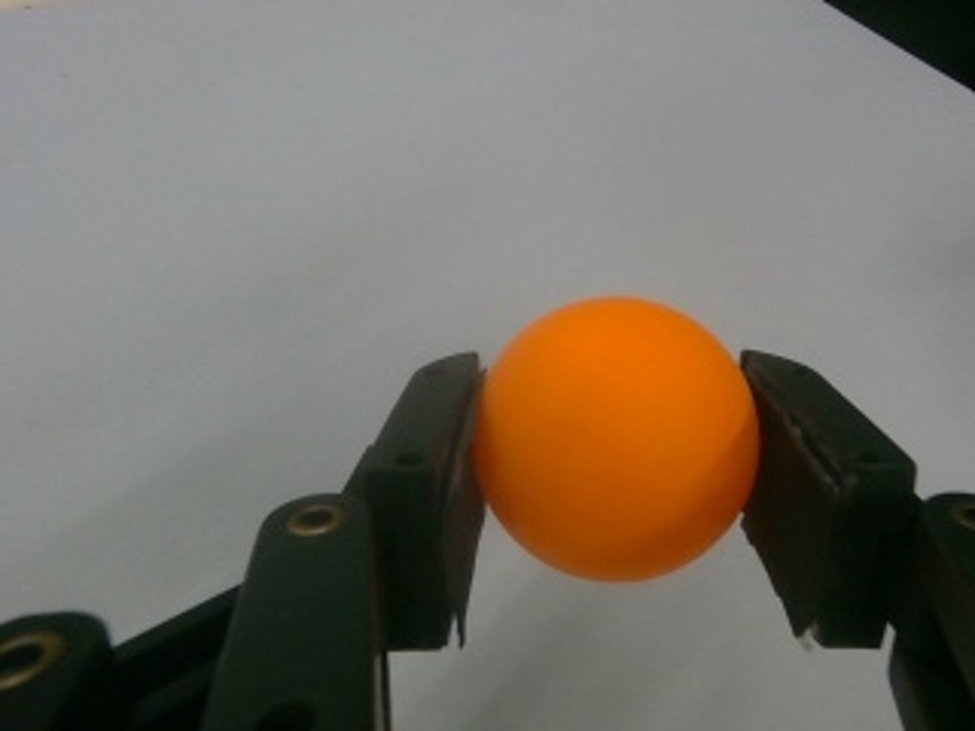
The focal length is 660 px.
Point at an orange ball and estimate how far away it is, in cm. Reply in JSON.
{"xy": [620, 424], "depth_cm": 6.7}
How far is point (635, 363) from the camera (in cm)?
6.9
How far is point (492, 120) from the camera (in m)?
0.27
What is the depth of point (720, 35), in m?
0.36
